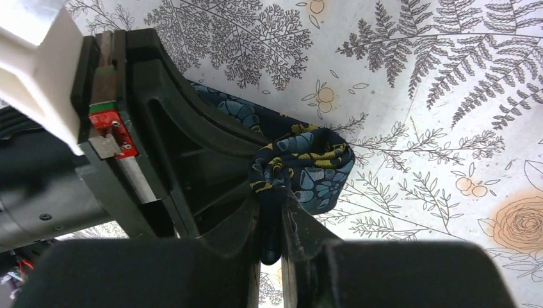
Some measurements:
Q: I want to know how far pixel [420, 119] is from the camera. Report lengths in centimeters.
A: 17.0 centimeters
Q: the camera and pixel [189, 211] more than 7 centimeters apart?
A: yes
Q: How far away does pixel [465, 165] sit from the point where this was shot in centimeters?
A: 17.2 centimeters
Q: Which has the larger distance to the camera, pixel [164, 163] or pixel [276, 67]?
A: pixel [276, 67]
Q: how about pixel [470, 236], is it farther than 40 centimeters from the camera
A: no
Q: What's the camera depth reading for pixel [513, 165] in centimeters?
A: 16.4 centimeters
